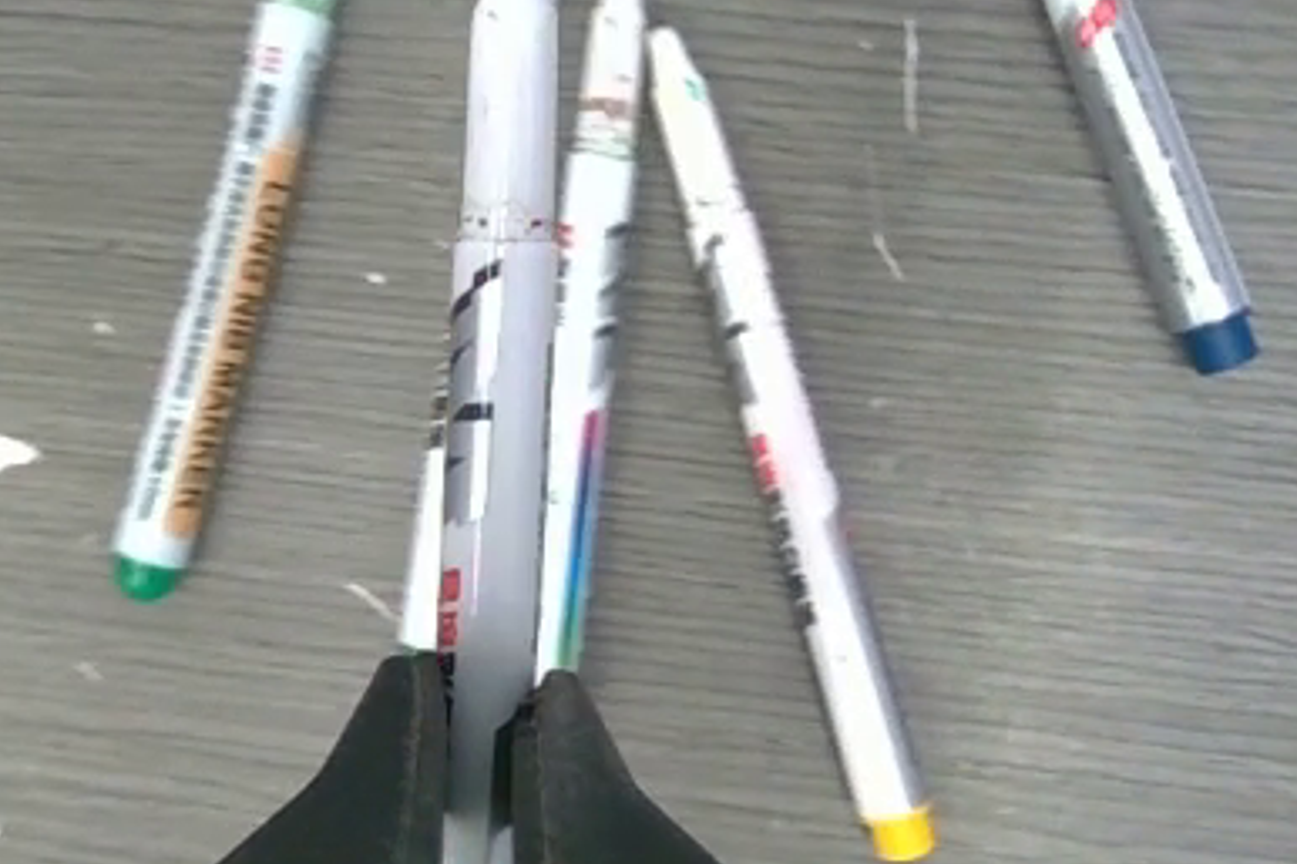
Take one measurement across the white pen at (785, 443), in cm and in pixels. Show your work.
Actual size ~ 12.7 cm
Edge pixels: (666, 29), (905, 859)
Size in pixels = sqrt((905 - 666)**2 + (859 - 29)**2) = 864 px
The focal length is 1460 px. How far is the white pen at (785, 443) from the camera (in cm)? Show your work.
Distance from the camera = focal length * actual size / size in pixels = 1460 * 12.7 / 864 = 21.5 cm
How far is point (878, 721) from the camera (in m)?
0.216
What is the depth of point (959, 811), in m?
0.225
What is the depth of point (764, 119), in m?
0.216
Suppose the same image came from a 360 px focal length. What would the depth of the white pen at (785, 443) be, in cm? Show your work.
Distance from the camera = focal length * actual size / size in pixels = 360 * 12.7 / 864 = 5.3 cm
